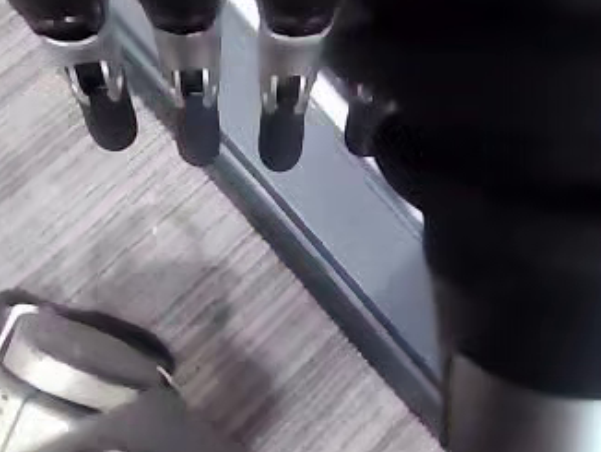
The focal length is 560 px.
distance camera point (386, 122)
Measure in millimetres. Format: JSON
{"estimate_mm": 81}

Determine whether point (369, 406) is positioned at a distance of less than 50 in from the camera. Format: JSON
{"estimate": true}

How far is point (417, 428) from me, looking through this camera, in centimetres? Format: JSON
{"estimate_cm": 57.0}

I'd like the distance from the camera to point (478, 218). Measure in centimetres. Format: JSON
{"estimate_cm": 7.5}

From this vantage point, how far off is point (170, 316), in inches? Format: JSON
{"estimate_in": 21.7}

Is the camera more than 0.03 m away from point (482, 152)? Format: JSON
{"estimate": true}

